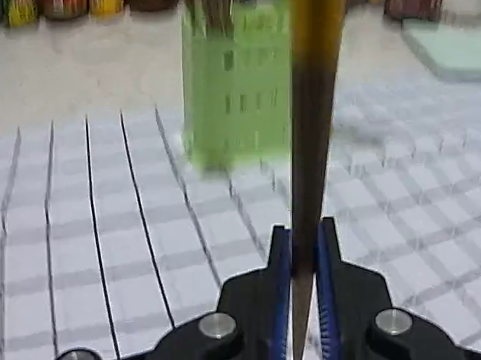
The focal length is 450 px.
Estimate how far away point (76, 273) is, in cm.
27.5
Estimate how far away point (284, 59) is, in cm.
37.2
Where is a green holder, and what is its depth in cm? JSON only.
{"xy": [236, 79], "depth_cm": 36.3}
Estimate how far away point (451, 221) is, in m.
0.364
